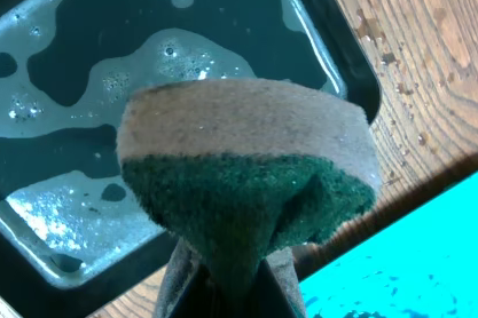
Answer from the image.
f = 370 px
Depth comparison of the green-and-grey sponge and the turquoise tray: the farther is the turquoise tray.
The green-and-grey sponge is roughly 4.6 cm across.
